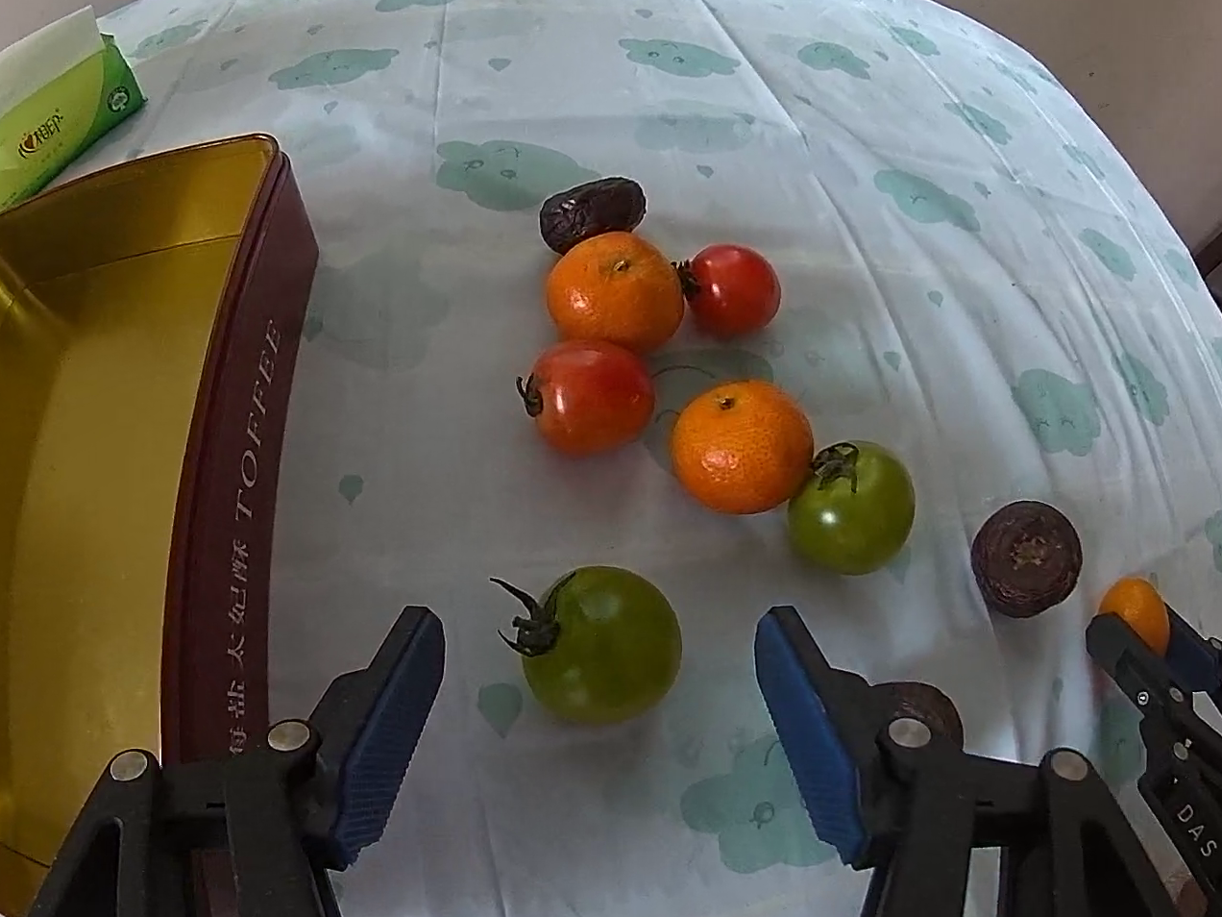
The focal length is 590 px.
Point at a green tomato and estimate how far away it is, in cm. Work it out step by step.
Location: (598, 645)
Opposite edges: (523, 655), (679, 633)
Size in the image = sqrt((679 - 523)**2 + (655 - 633)**2) = 158 px
True size ~ 3.5 cm
Distance = focal length * true size / size in the image = 590 * 3.5 / 158 = 13.1 cm
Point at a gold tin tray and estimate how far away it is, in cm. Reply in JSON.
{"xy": [123, 476], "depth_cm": 14.8}
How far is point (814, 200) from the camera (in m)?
0.232
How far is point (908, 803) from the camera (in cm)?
5.8
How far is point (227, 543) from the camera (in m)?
0.119
